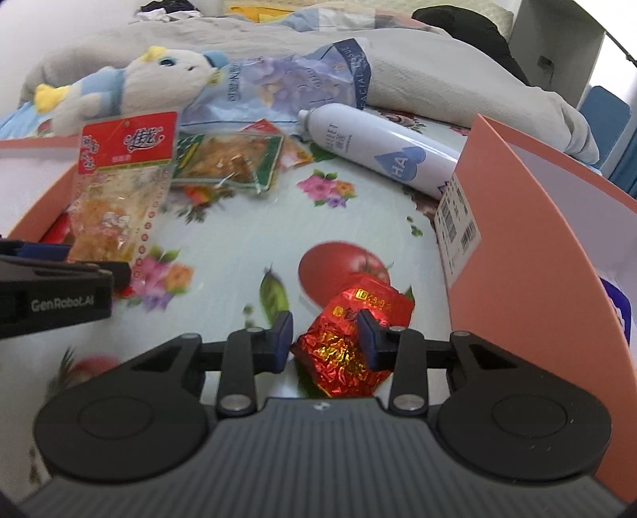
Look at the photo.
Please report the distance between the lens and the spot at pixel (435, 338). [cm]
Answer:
The distance between the camera and the spot at pixel (435, 338) comes out to 18.6 cm.
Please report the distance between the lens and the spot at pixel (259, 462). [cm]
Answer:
The distance between the camera and the spot at pixel (259, 462) comes out to 4.0 cm.
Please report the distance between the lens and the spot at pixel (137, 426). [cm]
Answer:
The distance between the camera and the spot at pixel (137, 426) comes out to 4.2 cm.
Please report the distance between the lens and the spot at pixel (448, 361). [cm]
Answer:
The distance between the camera and the spot at pixel (448, 361) comes out to 8.1 cm.
